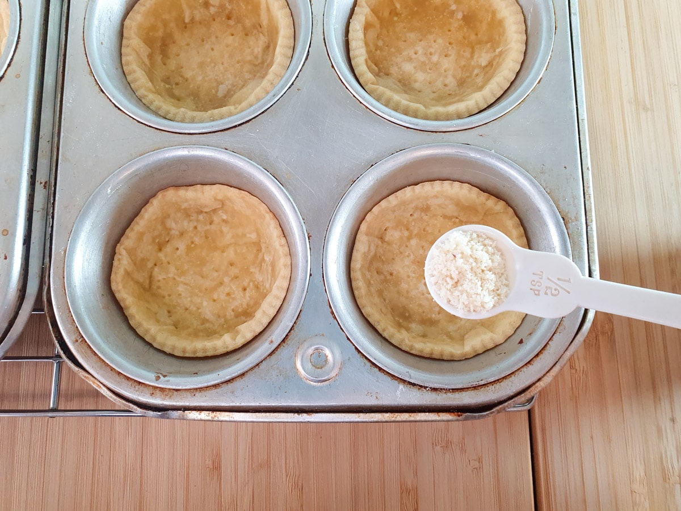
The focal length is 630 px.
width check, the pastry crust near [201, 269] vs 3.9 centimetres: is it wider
Yes
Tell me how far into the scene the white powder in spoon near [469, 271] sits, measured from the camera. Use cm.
15 centimetres
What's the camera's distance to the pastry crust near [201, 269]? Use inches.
7 inches
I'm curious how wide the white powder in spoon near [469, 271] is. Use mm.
21 millimetres
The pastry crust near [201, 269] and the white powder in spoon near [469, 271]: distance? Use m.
0.08 metres
